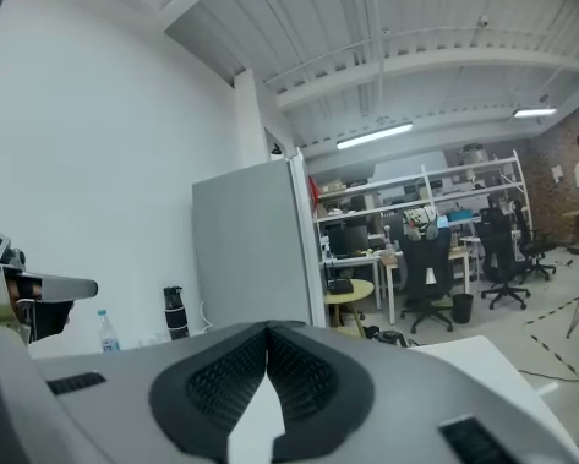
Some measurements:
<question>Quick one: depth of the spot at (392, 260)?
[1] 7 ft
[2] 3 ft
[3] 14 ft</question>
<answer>[1]</answer>
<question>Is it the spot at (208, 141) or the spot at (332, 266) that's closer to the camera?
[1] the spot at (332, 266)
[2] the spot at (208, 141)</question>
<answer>[2]</answer>
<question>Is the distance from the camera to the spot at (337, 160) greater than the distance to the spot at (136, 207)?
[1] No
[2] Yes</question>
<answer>[2]</answer>
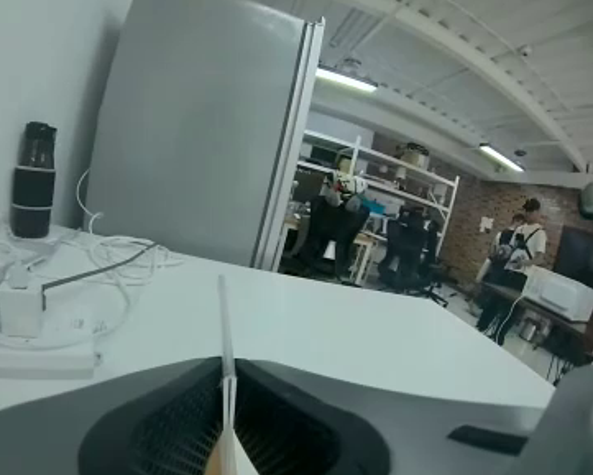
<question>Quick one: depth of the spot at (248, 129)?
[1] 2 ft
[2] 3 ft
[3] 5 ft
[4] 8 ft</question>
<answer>[1]</answer>
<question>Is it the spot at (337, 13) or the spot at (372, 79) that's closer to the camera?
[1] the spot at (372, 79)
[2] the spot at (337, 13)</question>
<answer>[2]</answer>
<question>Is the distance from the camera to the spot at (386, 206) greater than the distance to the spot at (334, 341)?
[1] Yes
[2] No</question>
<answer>[1]</answer>
